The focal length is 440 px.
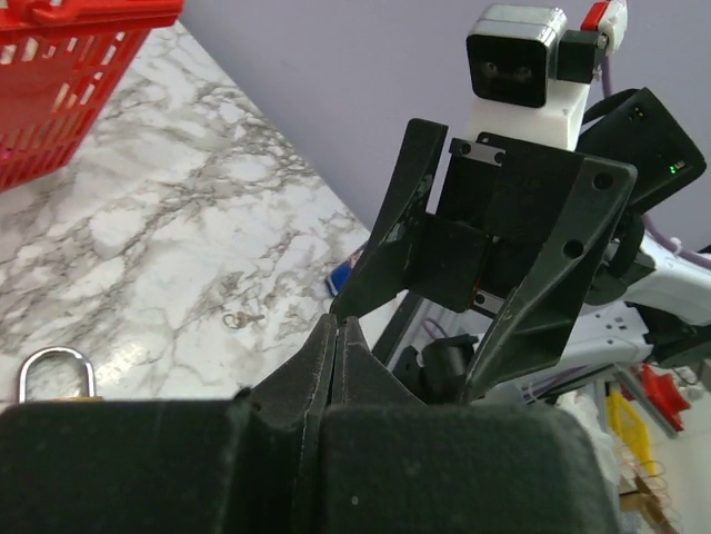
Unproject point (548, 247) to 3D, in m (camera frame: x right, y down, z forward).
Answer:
(0.084, -0.011, 0.191)

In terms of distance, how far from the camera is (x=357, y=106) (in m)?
0.76

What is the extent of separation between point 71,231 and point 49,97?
151 millimetres

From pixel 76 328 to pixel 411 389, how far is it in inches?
16.05

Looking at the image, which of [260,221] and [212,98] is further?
[212,98]

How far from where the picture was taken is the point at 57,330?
39.2 cm

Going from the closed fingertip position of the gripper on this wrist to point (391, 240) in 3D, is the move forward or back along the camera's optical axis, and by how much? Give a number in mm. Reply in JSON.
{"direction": "forward", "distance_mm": 74}

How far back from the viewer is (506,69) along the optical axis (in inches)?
8.49

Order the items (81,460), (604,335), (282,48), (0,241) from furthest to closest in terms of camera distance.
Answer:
(282,48) → (604,335) → (0,241) → (81,460)

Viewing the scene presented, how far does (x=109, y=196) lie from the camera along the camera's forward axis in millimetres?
498

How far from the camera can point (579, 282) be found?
0.21 metres

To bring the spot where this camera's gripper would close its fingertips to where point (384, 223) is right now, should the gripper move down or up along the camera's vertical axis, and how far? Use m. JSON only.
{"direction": "up", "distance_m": 0.044}

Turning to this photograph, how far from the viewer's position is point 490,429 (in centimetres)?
3.3

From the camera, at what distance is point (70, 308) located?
40.9 centimetres

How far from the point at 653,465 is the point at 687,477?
145mm

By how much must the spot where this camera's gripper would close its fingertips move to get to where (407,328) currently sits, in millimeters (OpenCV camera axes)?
(88, 76, 585)

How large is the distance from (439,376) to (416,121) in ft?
1.22

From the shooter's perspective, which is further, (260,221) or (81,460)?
(260,221)

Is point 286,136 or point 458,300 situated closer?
point 458,300

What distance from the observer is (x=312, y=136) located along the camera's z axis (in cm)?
81.6

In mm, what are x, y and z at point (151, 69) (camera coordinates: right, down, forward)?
(-315, -309, 657)

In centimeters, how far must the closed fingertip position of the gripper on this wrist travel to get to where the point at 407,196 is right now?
10.1

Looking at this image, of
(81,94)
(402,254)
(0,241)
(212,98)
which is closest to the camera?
(402,254)

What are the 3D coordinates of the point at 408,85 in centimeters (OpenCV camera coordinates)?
(8.1, -30.6, 70.9)

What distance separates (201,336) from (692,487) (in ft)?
9.08

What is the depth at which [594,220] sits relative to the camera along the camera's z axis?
0.613 feet

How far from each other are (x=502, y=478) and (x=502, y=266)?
0.23 metres
